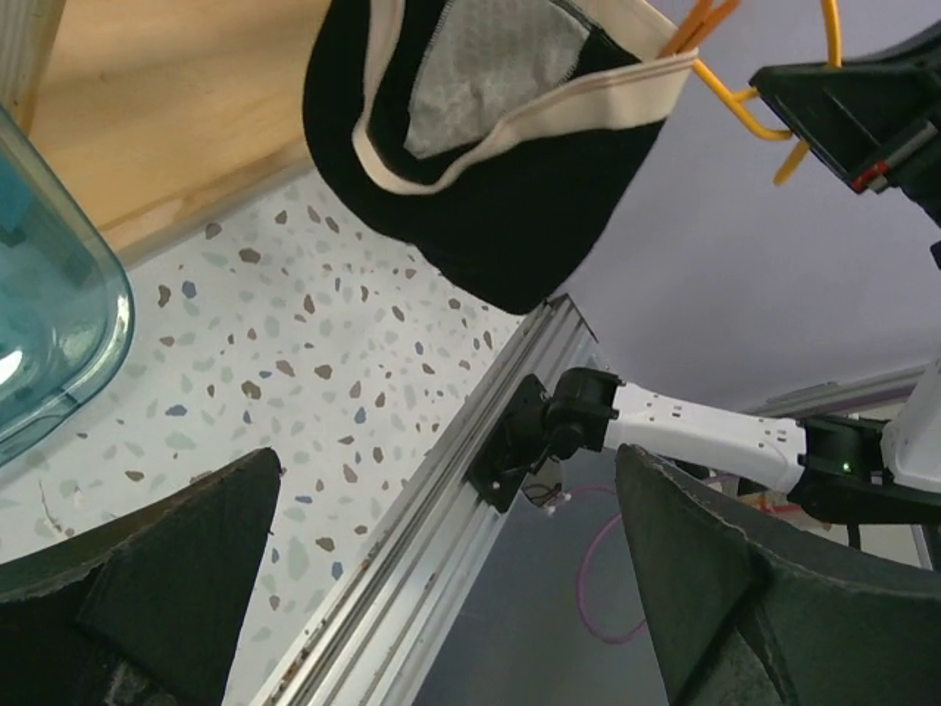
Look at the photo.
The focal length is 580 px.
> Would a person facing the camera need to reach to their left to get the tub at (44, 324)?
No.
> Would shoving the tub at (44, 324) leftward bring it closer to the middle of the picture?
No.
